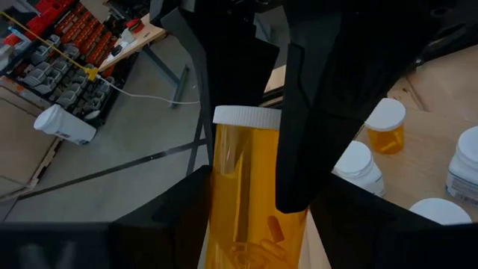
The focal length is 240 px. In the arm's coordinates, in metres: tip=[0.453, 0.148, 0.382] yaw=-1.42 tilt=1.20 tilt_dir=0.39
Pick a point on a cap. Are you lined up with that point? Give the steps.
Cap: at (243, 116)
Spot straight below the gripper: (263, 178)
Gap right in the picture ≈ 0.012 m (as if seen from straight overhead; perspective puts the point's pixel left of the landing spot)
Gap up in the picture ≈ 0.000 m
Picture right, in the arm's axes = (cos(yaw), sin(yaw)) = (cos(-1.42), sin(-1.42)) = (0.150, -0.989)
Picture up, in the arm's axes = (-sin(yaw), cos(yaw)) = (0.989, 0.150)
Move = gap right · picture right + gap up · picture up = 0.012 · (0.150, -0.989) + 0.000 · (0.989, 0.150) = (0.002, -0.012) m
Goal = tip + move = (0.453, 0.148) + (0.002, -0.012) = (0.455, 0.136) m
Length of the move = √(0.002² + (-0.012)²) = 0.012 m
Lined up (within 0.02 m)? 0.012 < 0.02, so yes
